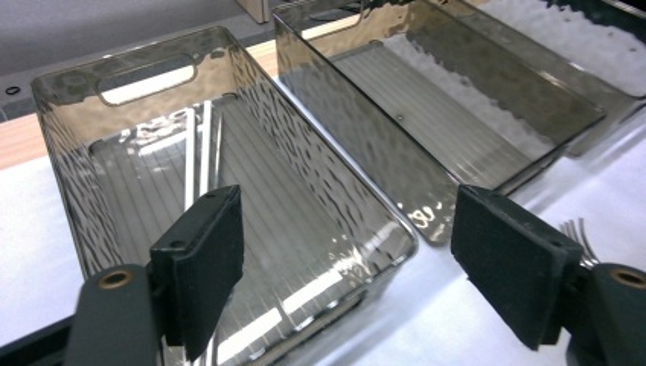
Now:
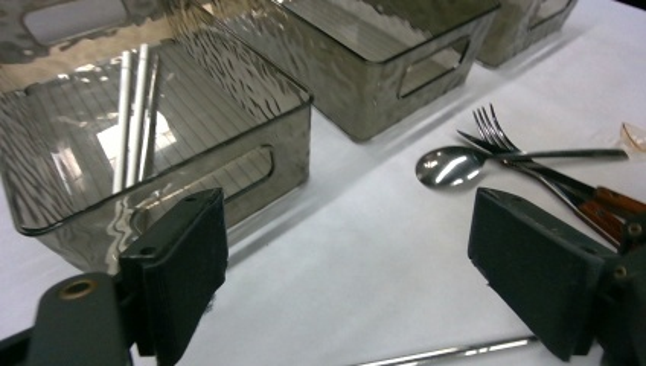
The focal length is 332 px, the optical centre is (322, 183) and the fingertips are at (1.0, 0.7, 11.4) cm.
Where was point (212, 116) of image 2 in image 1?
[278, 196]
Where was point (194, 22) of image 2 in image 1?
[265, 93]
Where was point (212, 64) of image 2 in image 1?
[282, 139]
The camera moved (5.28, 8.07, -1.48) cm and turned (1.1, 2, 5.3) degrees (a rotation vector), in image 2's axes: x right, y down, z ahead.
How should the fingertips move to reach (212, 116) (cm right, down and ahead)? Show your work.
Match in image 1: (278, 196)
Lens distortion: small
Corrected for the turn = (278, 196) rotated by (-1.1, -2, -5.3) degrees = (268, 207)
Parallax in y = 207 - 116 = 91 px
Pixels from centre = 207 - 183 = 24 px
Depth = (focal length · move down - pixels from centre · move ahead) / parallax = (332 · 8.07 - 24 · (-1.48)) / 91 = (2679.24 - (-35.52)) / 91 = 2714.76 / 91 = 29.8 cm
Right of the camera = (x - centre x) · depth / focal length = (212 - 322) · 29.8 / 332 = -9.9 cm
Down from the camera = (y - centre y) · depth / focal length = (116 - 183) · 29.8 / 332 = -6.0 cm
From the fingertips = (right, down, depth) - fingertips = (-9.9, -6.0, 29.8) - (1.0, 0.7, 11.4) = (-10.9, -6.7, 18.4) cm
Is that point where the fingertips would close? no
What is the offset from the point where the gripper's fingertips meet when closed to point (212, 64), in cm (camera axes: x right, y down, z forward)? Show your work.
Match in image 1: (282, 139)
Lens distortion: small
Corrected for the turn = (282, 139) rotated by (-1.1, -2, -5.3) degrees = (267, 150)
Parallax in y = 150 - 64 = 86 px
Pixels from centre = 150 - 183 = -33 px
Depth = (focal length · move down - pixels from centre · move ahead) / parallax = (332 · 8.07 - (-33) · (-1.48)) / 86 = (2679.24 - 48.84) / 86 = 2630.4 / 86 = 30.6 cm
Right of the camera ≈ -10.3 cm
Down from the camera ≈ -11.0 cm
From the fingertips = (right, down, depth) - fingertips = (-10.3, -11.0, 30.6) - (1.0, 0.7, 11.4) = (-11.3, -11.7, 19.2) cm
Is that point where the fingertips would close? no
